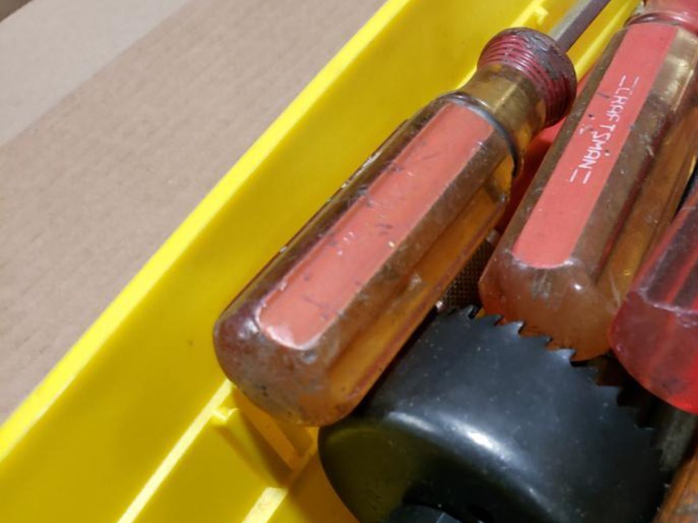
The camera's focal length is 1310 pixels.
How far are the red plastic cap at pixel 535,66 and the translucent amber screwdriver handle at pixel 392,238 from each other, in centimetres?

The 3D distance between the red plastic cap at pixel 535,66 and the translucent amber screwdriver handle at pixel 392,238 comes to 6.0 centimetres.

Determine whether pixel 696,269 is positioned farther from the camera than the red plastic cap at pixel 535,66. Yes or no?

no

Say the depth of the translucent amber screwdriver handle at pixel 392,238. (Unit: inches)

The distance from the camera to the translucent amber screwdriver handle at pixel 392,238 is 10.6 inches.

